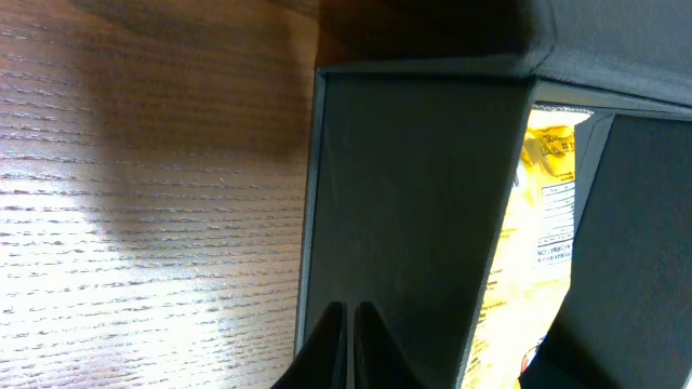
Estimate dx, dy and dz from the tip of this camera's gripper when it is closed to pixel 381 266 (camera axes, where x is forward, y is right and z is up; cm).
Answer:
(0.7, 1.0, 1.3)

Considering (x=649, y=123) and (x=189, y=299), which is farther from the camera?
(x=649, y=123)

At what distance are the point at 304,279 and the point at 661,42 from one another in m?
0.130

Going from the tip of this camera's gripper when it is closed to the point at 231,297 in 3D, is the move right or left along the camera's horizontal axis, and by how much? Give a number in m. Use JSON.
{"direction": "left", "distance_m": 0.043}

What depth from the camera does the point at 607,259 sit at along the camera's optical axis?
22.6 cm

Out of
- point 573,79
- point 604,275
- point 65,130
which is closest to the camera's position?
point 573,79

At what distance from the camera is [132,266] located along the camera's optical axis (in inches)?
4.44

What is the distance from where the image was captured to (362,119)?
104mm

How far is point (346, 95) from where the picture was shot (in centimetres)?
11.1

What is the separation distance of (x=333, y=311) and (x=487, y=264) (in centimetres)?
3.7

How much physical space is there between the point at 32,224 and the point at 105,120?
0.116ft

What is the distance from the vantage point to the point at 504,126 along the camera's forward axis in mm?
67

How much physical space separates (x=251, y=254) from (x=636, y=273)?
0.749ft

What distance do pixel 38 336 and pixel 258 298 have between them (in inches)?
2.67

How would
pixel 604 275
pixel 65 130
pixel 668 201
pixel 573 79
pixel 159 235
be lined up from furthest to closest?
pixel 604 275 → pixel 668 201 → pixel 159 235 → pixel 65 130 → pixel 573 79

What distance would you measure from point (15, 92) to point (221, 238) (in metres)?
0.067

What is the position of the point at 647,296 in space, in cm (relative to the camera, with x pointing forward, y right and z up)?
(20.8, 17.8, -6.1)

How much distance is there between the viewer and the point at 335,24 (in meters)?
0.119

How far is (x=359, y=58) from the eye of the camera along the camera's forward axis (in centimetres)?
12.7

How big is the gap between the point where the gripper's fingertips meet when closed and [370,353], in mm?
31

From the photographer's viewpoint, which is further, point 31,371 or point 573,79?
point 31,371

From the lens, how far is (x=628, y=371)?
0.709 ft

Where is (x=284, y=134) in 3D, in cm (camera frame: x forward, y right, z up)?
(12.3, -2.2, 2.1)

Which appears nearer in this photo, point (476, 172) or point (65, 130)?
point (476, 172)

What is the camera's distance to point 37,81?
8.8 centimetres

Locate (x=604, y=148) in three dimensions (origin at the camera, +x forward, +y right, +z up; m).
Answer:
(0.224, 0.165, 0.030)

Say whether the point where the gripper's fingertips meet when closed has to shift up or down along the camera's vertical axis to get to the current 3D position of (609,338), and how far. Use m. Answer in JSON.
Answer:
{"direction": "down", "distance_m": 0.060}
